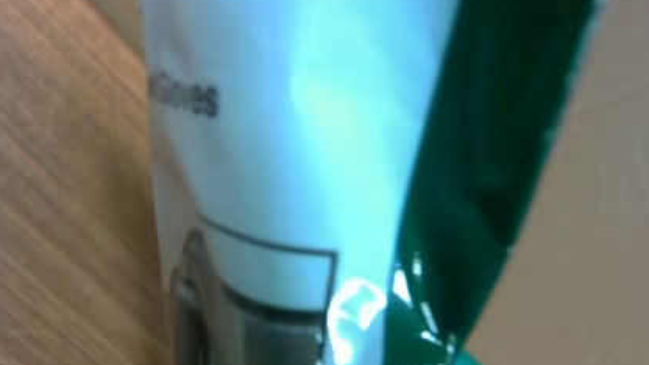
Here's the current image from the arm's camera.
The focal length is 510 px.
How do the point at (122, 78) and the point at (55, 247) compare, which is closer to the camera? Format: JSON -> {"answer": "point at (55, 247)"}
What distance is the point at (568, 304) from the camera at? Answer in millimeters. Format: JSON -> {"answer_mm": 241}
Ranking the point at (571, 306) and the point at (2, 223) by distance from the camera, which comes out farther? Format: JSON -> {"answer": "point at (571, 306)"}
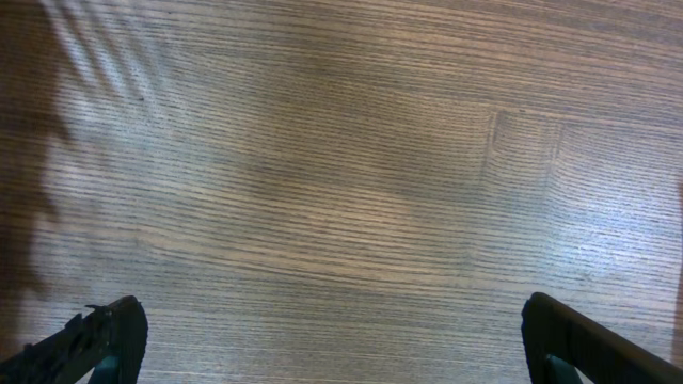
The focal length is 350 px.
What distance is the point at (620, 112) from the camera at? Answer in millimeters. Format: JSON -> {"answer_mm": 183}
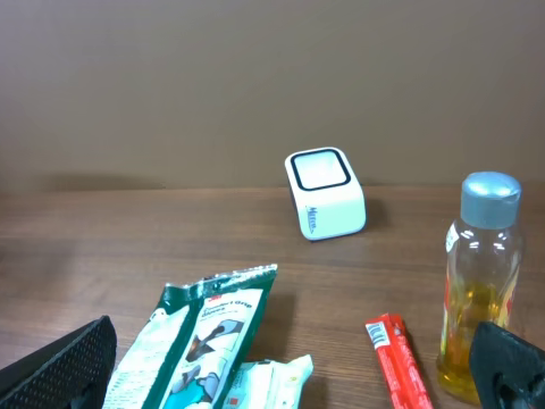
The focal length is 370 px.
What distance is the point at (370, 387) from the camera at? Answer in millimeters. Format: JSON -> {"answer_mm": 281}
